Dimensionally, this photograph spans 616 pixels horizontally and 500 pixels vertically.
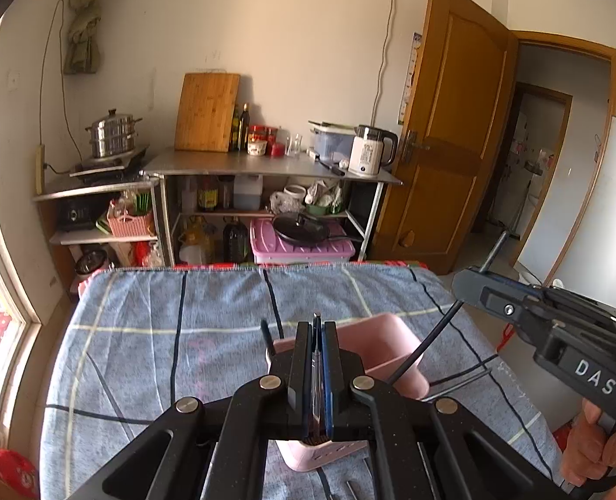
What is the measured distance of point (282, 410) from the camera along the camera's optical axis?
7.1cm

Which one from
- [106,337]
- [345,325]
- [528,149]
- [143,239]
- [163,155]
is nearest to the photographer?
[345,325]

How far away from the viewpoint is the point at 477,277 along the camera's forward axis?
0.409 ft

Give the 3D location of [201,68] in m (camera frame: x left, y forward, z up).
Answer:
(0.578, 1.118, 0.978)

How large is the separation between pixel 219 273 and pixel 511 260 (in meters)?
3.05

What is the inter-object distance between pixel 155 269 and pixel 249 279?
0.20 m

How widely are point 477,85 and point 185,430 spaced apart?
1.77 m

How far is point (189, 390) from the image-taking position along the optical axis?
291mm

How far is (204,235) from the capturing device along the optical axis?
4.802 ft

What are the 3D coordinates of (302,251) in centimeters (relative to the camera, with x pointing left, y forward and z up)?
(2.9, 132.9, -0.9)

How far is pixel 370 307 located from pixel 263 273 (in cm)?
21.6

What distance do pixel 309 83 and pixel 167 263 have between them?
1.22 meters

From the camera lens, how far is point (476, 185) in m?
1.51

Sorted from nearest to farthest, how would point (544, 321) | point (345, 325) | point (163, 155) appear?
point (544, 321)
point (345, 325)
point (163, 155)

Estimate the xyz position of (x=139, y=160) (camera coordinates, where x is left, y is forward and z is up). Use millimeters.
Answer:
(829, 1072, 445)

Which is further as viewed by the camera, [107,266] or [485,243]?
[485,243]

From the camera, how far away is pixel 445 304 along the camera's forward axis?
0.51 m

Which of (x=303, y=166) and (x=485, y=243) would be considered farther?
(x=485, y=243)

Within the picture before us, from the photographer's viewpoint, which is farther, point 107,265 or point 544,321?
point 107,265

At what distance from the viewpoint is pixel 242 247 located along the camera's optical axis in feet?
5.13

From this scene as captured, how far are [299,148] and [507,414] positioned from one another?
1433mm

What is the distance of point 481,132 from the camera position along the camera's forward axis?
129.0cm

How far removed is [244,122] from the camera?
1.30 m
